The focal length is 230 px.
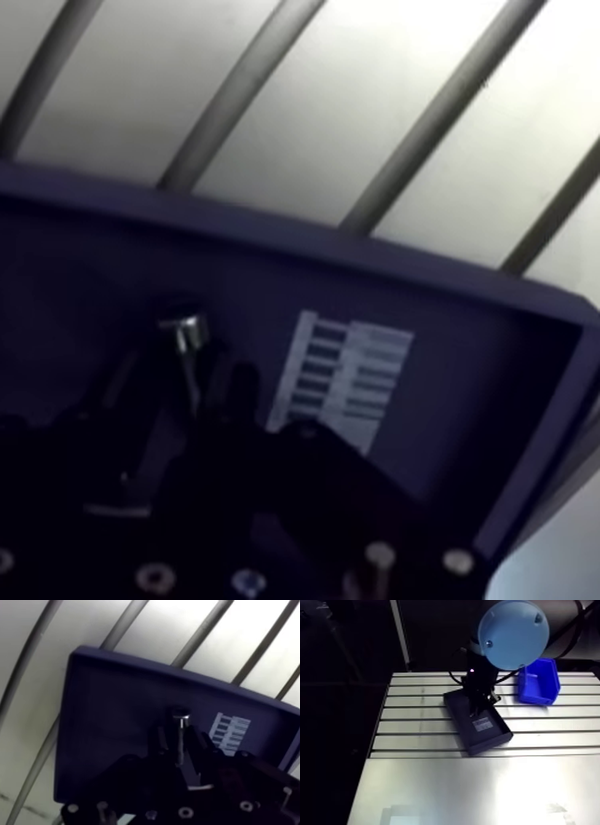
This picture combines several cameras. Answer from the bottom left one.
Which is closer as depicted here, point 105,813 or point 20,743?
point 105,813

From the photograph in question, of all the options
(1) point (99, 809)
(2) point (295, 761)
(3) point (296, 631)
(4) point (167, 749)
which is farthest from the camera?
(2) point (295, 761)

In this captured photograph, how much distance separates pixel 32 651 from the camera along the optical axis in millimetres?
153

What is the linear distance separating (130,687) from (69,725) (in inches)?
2.20

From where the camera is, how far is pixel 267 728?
196 mm

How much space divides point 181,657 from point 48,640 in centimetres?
9.9

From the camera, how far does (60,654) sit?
15.3 centimetres

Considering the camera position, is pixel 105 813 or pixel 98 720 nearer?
pixel 105 813

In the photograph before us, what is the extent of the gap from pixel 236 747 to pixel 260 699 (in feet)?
0.19

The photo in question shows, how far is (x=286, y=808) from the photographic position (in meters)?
0.10

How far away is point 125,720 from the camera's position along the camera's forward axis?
175 mm

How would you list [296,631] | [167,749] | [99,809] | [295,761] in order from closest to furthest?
[99,809] < [167,749] < [296,631] < [295,761]

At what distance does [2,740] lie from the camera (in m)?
0.17

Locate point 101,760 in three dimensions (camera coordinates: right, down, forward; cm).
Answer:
(-4.1, 4.0, 18.8)

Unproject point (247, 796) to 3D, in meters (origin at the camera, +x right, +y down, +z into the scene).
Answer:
(0.043, 0.036, 0.088)

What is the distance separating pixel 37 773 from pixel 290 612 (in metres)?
0.28

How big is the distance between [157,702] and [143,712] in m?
0.01

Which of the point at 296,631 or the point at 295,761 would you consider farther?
the point at 295,761

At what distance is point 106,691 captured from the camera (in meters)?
0.16

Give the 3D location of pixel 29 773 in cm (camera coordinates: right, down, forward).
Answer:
(-11.8, 6.0, 19.8)

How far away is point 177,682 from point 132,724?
47 millimetres

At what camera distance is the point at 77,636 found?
0.15 meters

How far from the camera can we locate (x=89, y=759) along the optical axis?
0.608 ft
